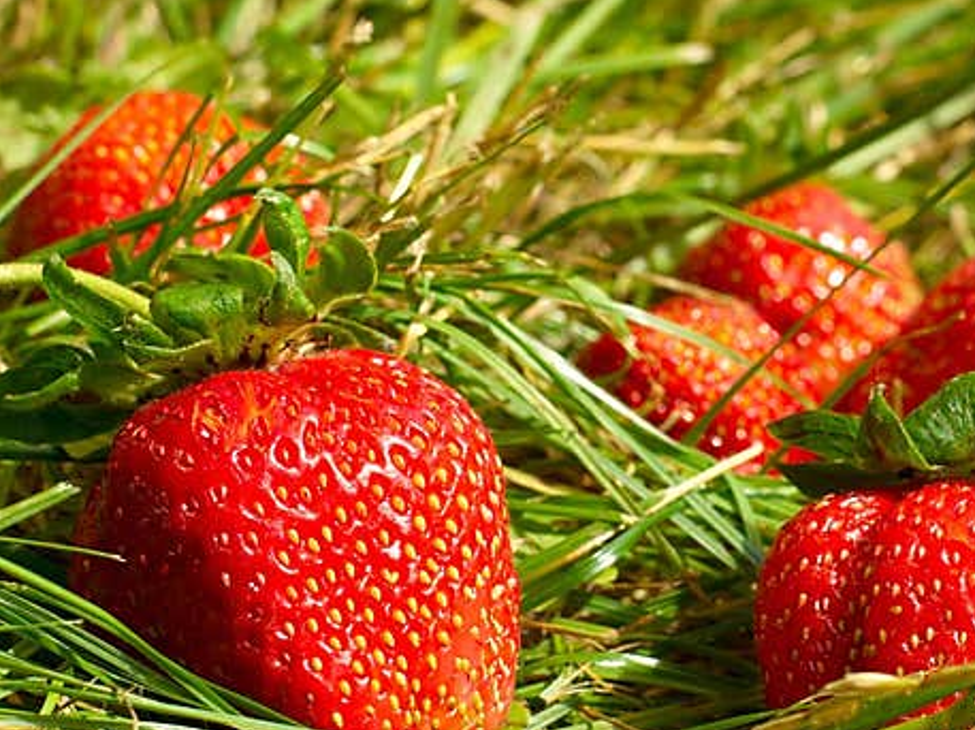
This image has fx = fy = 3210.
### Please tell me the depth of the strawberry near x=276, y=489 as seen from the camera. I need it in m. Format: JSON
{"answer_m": 0.257}

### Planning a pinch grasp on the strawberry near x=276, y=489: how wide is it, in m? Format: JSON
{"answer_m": 0.031}

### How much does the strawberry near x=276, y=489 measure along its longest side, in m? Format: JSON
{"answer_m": 0.053}

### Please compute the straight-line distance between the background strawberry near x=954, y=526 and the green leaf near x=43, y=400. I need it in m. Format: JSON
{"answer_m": 0.077}

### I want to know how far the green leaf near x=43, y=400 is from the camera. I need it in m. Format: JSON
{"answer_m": 0.269}

